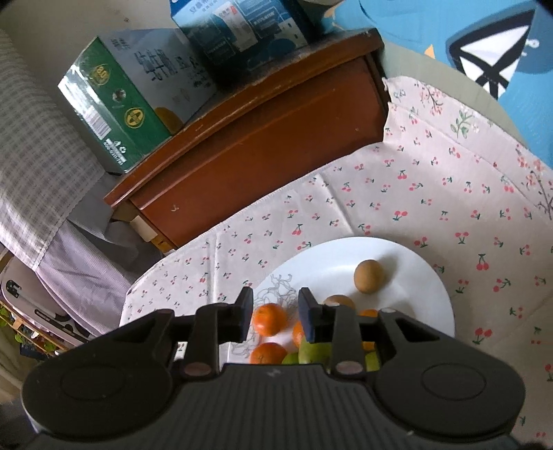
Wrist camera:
**Question:** Which lies at the greater depth: the spot at x=185, y=162 or the spot at x=281, y=307?
**Answer:** the spot at x=185, y=162

**Question:** Please report the distance between the lens and the spot at x=195, y=78. Answer in centimeters.
**Answer:** roughly 42.8 centimetres

**Question:** Need depth of the spot at x=277, y=240 from the camera. Answer in centimeters.
**Answer:** roughly 32.6 centimetres

**Question:** Estimate the distance from the camera to the spot at x=194, y=307. Answer in centimeters.
**Answer:** roughly 32.5 centimetres

**Question:** How far off is the spot at x=277, y=240 from the spot at x=185, y=162? Answer in centimeters.
**Answer:** roughly 17.5 centimetres

**Question:** Please give distance of the spot at x=87, y=88 from the spot at x=195, y=78. Answer in centimeters.
**Answer:** roughly 23.5 centimetres

**Question:** I want to know how far the spot at x=97, y=108 is from the camera. Answer in centimeters.
**Answer:** roughly 27.0 centimetres

**Question:** Kindly provide the distance between the spot at x=281, y=307 and the spot at x=97, y=108. Answer in centimeters.
**Answer:** roughly 35.5 centimetres

